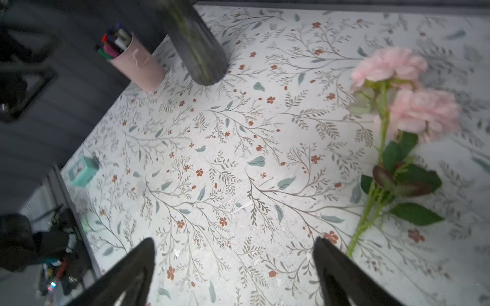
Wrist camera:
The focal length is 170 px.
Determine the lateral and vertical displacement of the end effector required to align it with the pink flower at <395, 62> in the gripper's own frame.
To line the gripper up with the pink flower at <395, 62> in its own frame, it should move 0.194 m right and 0.084 m up.

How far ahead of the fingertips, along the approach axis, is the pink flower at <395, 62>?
The approach depth from the fingertips to the pink flower at <395, 62> is about 0.175 m.

